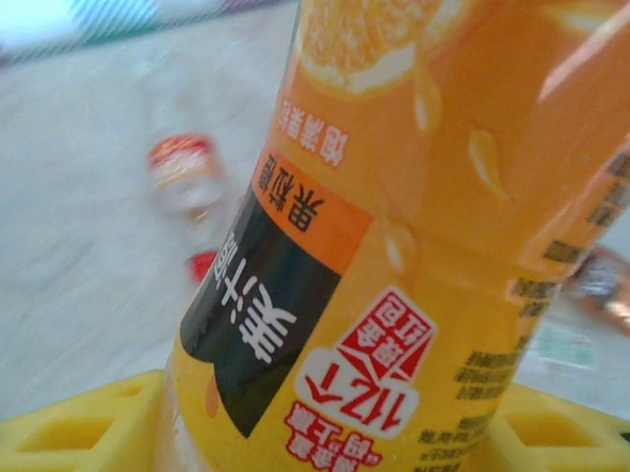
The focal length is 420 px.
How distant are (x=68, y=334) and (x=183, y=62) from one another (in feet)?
1.059

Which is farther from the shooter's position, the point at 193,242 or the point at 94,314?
the point at 193,242

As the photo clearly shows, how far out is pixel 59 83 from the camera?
1.461ft

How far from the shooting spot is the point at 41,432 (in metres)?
0.067

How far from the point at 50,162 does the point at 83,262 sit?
0.385 feet

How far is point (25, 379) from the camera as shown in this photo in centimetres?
32.8

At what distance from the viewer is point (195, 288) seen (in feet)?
1.242

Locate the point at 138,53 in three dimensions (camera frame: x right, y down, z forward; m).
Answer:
(-0.207, -0.213, 0.478)

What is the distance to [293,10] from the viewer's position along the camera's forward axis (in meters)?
0.543

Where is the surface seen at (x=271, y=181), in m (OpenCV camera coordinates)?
(-0.006, -0.008, 0.062)

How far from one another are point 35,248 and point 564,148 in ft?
1.409

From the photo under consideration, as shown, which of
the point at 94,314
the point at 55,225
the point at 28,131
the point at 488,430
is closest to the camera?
the point at 488,430

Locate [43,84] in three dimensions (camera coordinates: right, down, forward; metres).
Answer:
(-0.298, -0.166, 0.442)

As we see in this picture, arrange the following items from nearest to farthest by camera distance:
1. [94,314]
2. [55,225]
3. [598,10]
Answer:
[598,10]
[94,314]
[55,225]

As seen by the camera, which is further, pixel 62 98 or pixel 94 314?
pixel 62 98

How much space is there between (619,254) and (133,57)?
1.929 feet

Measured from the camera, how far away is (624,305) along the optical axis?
14.92 inches

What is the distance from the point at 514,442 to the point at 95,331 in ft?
1.197

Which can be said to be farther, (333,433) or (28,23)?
(28,23)

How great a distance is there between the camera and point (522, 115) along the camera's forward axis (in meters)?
0.049

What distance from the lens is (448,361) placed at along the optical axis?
5.5 centimetres

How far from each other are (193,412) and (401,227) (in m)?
0.043

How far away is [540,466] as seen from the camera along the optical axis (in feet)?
0.185
